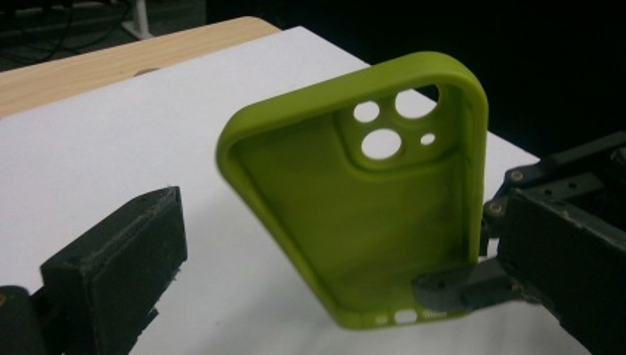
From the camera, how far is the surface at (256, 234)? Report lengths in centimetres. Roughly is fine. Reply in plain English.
The range from the camera to the surface at (256, 234) is 24cm.

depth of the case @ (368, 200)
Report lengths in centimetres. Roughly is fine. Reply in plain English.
In camera coordinates, the case @ (368, 200) has a depth of 11cm.

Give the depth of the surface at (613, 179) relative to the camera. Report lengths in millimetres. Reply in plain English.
In this image, the depth of the surface at (613, 179) is roughly 134mm.

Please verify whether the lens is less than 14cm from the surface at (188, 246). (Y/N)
N

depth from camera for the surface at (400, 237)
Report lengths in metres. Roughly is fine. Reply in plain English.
The camera sees the surface at (400, 237) at a depth of 0.12m.

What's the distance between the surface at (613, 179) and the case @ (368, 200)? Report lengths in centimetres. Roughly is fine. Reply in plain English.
In the real scene, the surface at (613, 179) and the case @ (368, 200) are separated by 11cm, point to point.

